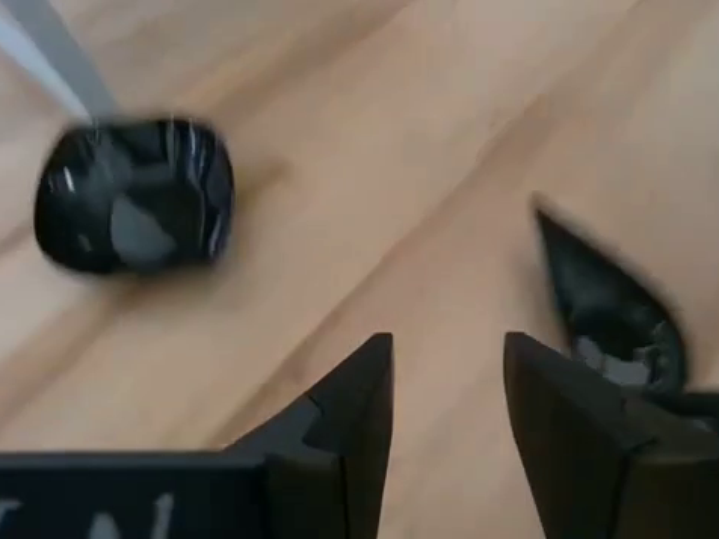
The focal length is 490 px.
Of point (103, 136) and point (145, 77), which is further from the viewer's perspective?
point (145, 77)

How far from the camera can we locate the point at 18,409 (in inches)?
8.24

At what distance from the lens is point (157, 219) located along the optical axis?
22.0 cm

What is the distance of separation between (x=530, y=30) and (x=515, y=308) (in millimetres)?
196

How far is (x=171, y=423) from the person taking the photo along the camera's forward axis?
20.2 centimetres

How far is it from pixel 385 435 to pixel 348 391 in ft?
0.066

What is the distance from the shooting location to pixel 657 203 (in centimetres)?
23.3

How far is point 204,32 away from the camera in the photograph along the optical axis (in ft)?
1.051

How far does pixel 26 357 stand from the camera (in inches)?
8.68

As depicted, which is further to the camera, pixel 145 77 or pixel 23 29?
pixel 145 77

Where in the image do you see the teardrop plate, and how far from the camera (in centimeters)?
(607, 305), 19.9 centimeters

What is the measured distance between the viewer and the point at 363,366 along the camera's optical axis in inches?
3.42

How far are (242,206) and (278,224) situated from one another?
22mm

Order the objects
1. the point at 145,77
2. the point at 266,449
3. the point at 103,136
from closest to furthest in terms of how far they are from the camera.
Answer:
the point at 266,449 < the point at 103,136 < the point at 145,77

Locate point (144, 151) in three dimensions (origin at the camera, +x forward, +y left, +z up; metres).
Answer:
(0.237, 0.099, 0.055)

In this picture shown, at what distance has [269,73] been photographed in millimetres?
298

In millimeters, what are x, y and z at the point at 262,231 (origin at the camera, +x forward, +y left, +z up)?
(243, 46, 18)

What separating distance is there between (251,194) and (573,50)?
214 millimetres
